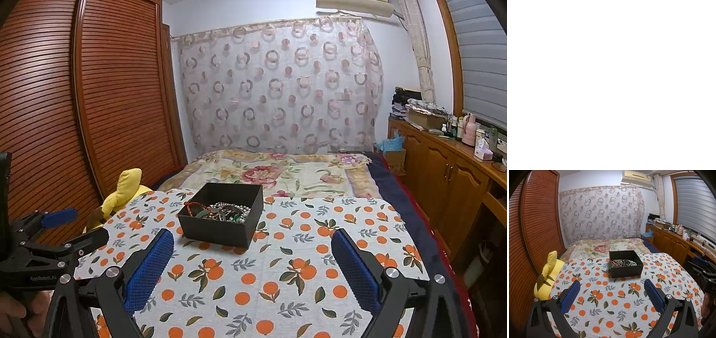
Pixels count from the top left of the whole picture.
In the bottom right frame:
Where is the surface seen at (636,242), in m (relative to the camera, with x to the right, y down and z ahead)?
(0.445, -0.294, 1.393)

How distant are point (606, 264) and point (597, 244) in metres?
1.002

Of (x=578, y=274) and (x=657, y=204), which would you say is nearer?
(x=578, y=274)

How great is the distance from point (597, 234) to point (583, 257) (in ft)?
4.234

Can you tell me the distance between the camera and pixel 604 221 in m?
1.923

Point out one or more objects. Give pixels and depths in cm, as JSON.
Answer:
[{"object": "orange-print cloth", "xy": [612, 305], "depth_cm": 21.3}, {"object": "black box", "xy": [626, 263], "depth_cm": 35.2}]

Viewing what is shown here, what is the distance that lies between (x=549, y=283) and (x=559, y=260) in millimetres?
238

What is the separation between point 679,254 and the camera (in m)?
1.071

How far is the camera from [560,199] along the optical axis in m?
1.342

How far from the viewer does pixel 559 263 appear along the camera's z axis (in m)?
0.527

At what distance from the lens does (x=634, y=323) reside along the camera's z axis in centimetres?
15.7

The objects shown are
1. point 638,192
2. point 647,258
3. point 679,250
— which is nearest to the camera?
point 647,258

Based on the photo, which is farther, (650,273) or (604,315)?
(650,273)

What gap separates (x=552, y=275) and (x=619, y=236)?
199.1 cm

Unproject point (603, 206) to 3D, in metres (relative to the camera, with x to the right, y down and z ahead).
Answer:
(-0.222, -1.304, 1.714)

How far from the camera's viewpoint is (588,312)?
0.620 ft

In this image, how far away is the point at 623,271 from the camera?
0.300 meters

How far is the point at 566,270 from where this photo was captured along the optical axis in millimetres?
349
